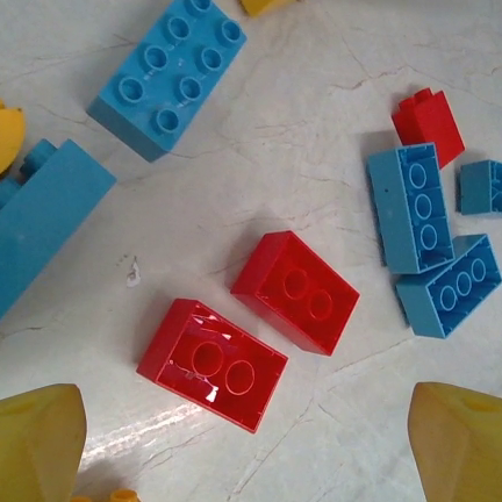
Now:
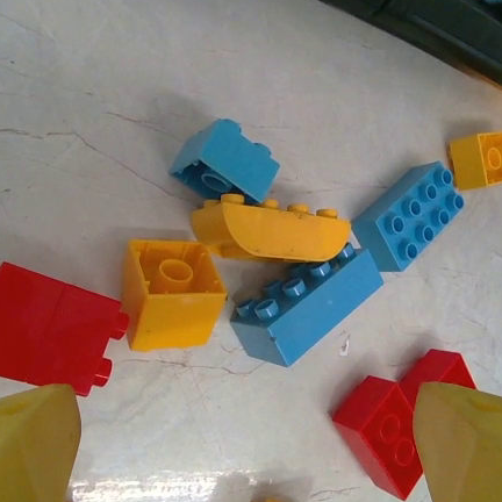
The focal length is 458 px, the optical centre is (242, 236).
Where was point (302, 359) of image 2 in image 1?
[67, 312]
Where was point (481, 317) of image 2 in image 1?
[334, 172]
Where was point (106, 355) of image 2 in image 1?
out of view
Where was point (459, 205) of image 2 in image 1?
[235, 35]
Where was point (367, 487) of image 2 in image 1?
[222, 425]
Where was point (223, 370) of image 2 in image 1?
out of view
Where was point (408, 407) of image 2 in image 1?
[227, 323]
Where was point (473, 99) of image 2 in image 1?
out of view
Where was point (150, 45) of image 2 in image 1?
out of view
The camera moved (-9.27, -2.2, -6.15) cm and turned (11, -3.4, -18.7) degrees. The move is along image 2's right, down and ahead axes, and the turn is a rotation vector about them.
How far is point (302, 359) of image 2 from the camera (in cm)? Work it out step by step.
Same point in image 1: (67, 312)
Lens distortion: small
Corrected for the turn = (67, 312) rotated by (-11, 3.4, 18.7) degrees = (61, 344)
Disparity in x = 61 - 302 = -241 px
Pixels from centre = 61 - 242 = -181 px
Depth = (focal length · move right - pixels from centre · move ahead) / disparity = (458 · (-9.27) - (-181) · (-6.15)) / (-241) = (-4245.66 - 1113.15) / (-241) = -5358.81 / (-241) = 22.2 cm
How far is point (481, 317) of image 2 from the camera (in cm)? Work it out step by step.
Same point in image 1: (334, 172)
Lens distortion: small
Corrected for the turn = (334, 172) rotated by (-11, 3.4, 18.7) degrees = (364, 296)
Disparity in x = 364 - 481 = -117 px
Pixels from centre = 364 - 242 = 122 px
Depth = (focal length · move right - pixels from centre · move ahead) / disparity = (458 · (-9.27) - 122 · (-6.15)) / (-117) = (-4245.66 - (-750.3)) / (-117) = -3495.36 / (-117) = 29.9 cm
